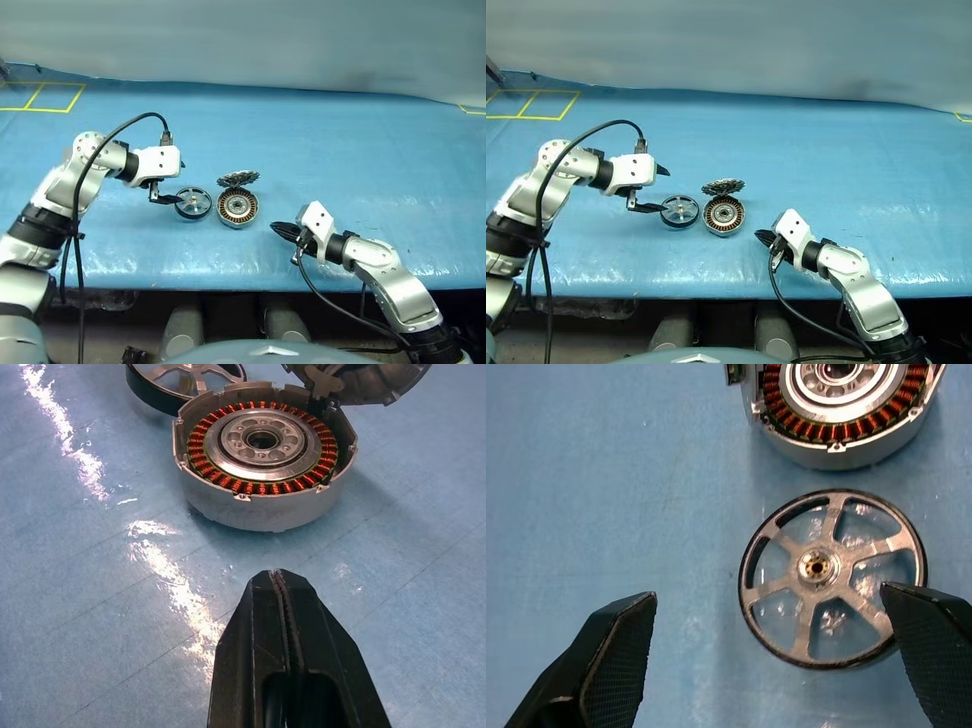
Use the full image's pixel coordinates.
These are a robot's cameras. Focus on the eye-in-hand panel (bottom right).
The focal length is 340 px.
### depth of the point at (535, 512) relative to the point at (942, 411), how much more
In centimeters, please. Roughly is fine.
Approx. 9cm.

### Is the point at (739, 495) at a shallower depth than the rotor at (832, 579)?
No.

### How far away from the viewer does the point at (845, 663) sit? In centimeters, please. Roughly is fine.
Approx. 14cm.

